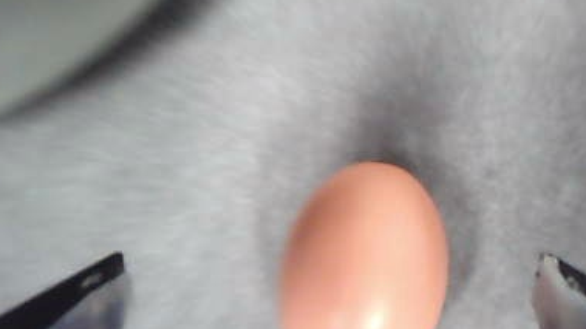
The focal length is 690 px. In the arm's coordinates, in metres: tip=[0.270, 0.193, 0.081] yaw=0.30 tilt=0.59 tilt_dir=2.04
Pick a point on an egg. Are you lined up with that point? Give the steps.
Egg: pixel (364, 269)
Going straight down, the gripper lands at: (345, 273)
Gap right in the image ≈ 0.004 m
Gap up in the image ≈ 0.001 m
Image right, in the arm's axes = (cos(yaw), sin(yaw)) = (cos(0.30), sin(0.30)) = (0.955, 0.296)
Image up, in the arm's axes = (-sin(yaw), cos(yaw)) = (-0.296, 0.955)
Move = gap right · image right + gap up · image up = 0.004 · (0.955, 0.296) + 0.001 · (-0.296, 0.955) = (0.004, 0.002) m
Goal = tip + move = (0.270, 0.193) + (0.004, 0.002) = (0.274, 0.195) m
Distance to move = √(0.004² + 0.002²) = 0.004 m
Lined up (within 0.02 m)? 0.004 < 0.02, so yes
